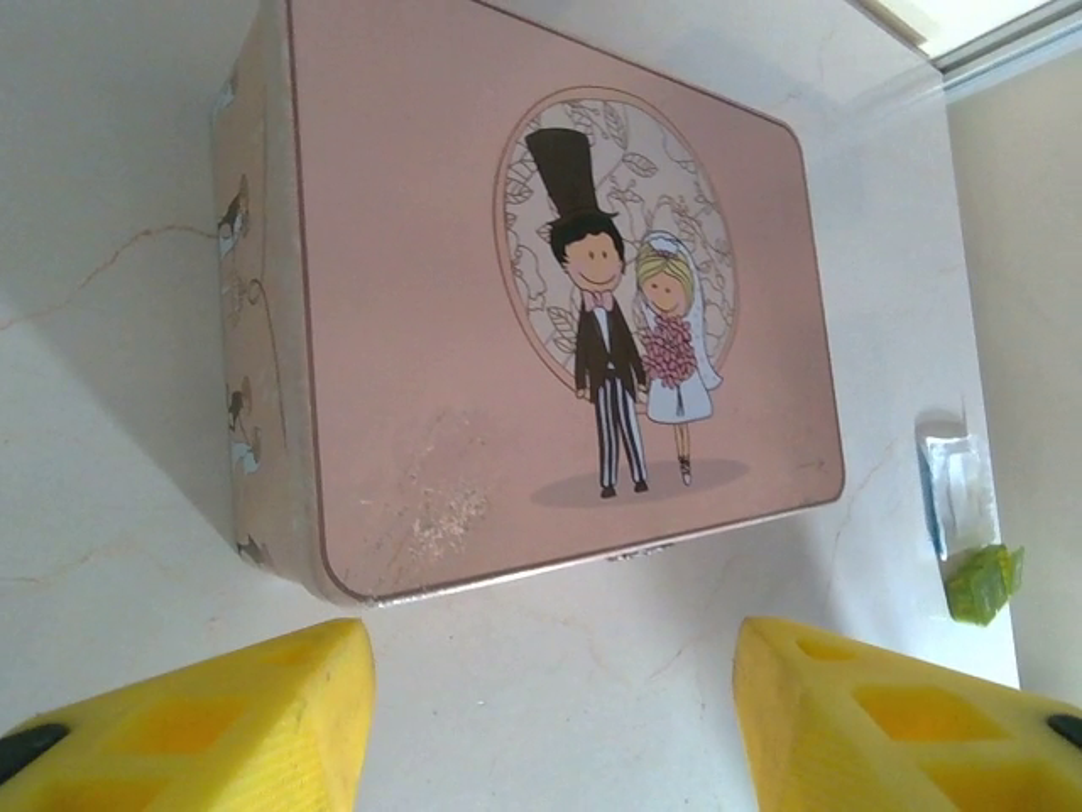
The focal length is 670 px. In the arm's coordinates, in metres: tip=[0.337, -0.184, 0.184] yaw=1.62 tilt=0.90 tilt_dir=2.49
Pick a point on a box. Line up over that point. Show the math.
Box: at (541, 305)
Where the gripper would land: (333, 607)
Offset right in the picture ≈ 0.059 m
Offset up in the picture ≈ 0.086 m
Picture right, in the arm's axes = (cos(yaw), sin(yaw)) = (cos(1.62), sin(1.62)) = (-0.049, 0.999)
Picture up, in the arm's axes = (-sin(yaw), cos(yaw)) = (-0.999, -0.049)
Move = offset right × picture right + offset up × picture up = 0.059 × (-0.049, 0.999) + 0.086 × (-0.999, -0.049) = (-0.089, 0.055) m
Goal = tip + move = (0.337, -0.184) + (-0.089, 0.055) = (0.248, -0.129) m
Distance to move = √((-0.089)² + 0.055²) = 0.105 m
Lined up to begin with (within 0.02 m)? 0.105 ≥ 0.02, so no
